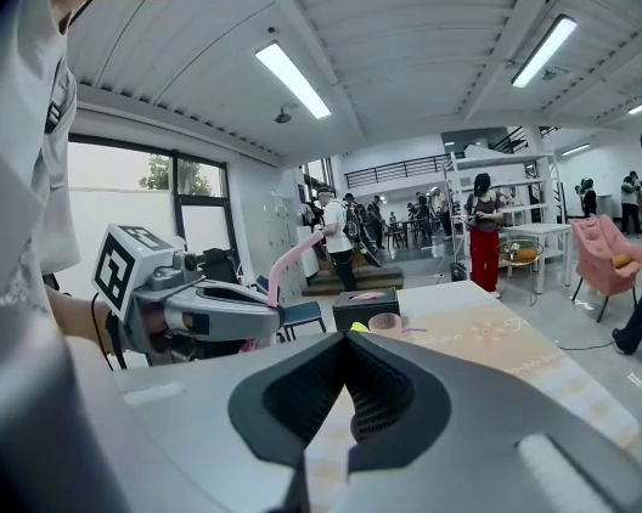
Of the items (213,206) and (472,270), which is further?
(213,206)

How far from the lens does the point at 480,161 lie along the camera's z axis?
1995mm

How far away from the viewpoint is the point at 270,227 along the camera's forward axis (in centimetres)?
296.6

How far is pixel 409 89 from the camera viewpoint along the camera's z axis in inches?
71.05

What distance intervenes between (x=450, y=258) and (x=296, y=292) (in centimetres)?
294.2

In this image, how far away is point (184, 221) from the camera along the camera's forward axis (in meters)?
2.385

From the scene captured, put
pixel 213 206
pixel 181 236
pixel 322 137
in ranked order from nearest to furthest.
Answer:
1. pixel 181 236
2. pixel 213 206
3. pixel 322 137

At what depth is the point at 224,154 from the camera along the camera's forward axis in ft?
8.703

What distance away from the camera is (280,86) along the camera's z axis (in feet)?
5.631

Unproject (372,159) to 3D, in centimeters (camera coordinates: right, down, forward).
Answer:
(126.8, -246.1, 418.4)

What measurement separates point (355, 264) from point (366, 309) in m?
3.216

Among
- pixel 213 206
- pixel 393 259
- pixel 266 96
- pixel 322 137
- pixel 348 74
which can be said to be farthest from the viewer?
pixel 393 259

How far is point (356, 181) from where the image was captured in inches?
174.76

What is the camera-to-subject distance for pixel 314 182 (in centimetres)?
473.8

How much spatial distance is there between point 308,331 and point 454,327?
2008 mm

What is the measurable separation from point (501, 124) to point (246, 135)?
4.716 metres

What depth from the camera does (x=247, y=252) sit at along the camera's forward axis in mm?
3025

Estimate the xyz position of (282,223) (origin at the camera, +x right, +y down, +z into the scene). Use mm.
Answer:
(-686, -588, 3243)

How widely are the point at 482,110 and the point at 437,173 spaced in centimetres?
178.7

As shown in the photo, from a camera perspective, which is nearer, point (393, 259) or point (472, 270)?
point (472, 270)

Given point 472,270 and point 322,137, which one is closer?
point 472,270

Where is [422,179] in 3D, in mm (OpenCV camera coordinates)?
(2421, -1870, 3799)

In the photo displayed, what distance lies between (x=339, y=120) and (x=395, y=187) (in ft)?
7.141
